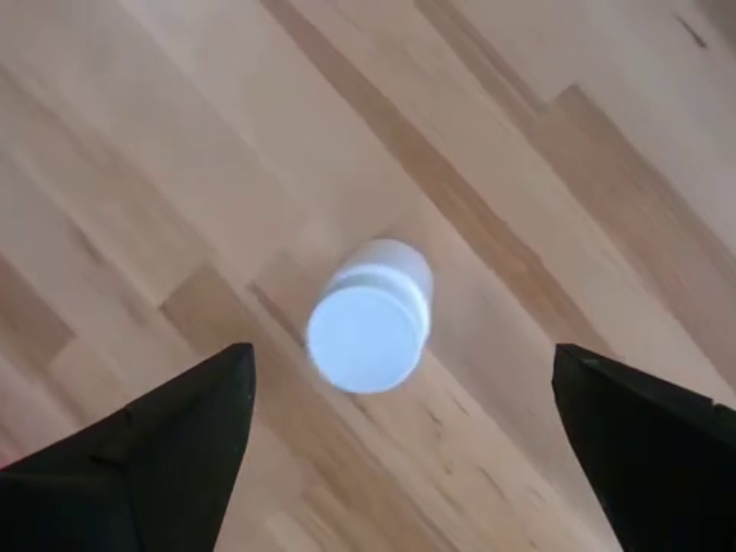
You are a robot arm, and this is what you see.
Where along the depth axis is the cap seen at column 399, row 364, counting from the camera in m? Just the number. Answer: 0.152
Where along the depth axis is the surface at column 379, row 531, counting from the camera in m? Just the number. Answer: 0.251
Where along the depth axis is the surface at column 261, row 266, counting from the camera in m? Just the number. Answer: 0.226
